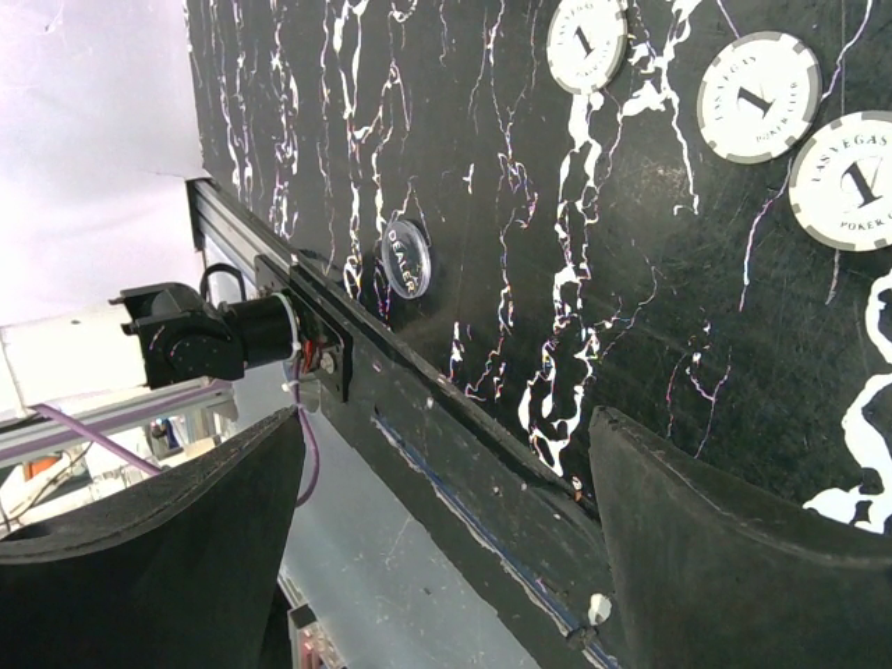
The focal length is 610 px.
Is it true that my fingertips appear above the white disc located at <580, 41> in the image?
no

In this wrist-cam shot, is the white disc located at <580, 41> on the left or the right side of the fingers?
right

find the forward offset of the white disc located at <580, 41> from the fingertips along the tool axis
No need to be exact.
about 17cm

